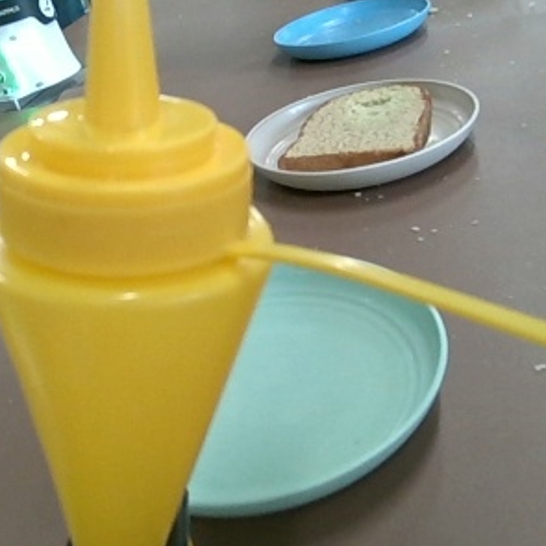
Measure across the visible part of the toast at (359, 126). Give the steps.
True size ≈ 11.6 cm
Edge pixels: (294, 140), (430, 113)
Apparent size = √((430 - 294)² + (140 - 113)²) = 139 px
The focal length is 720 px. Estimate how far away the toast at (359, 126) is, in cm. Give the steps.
Depth = focal length × true size / apparent size = 720 × 11.6 / 139 = 60.1 cm
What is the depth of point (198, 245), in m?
0.10
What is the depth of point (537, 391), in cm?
33.7
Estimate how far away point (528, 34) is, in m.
0.77
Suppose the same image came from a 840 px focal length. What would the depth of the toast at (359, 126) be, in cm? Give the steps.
Depth = focal length × true size / apparent size = 840 × 11.6 / 139 = 70.1 cm
